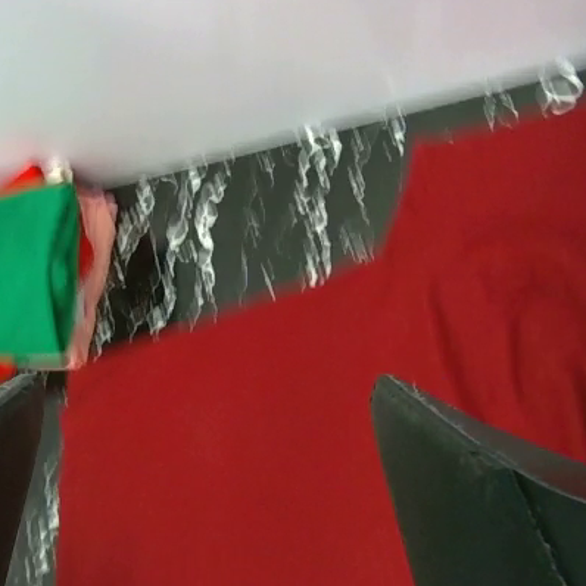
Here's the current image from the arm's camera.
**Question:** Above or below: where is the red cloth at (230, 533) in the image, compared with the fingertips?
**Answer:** Below.

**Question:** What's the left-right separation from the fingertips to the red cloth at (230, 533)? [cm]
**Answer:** 1.8 cm to the right.

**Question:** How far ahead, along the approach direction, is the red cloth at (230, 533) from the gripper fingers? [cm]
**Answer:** About 9.3 cm.

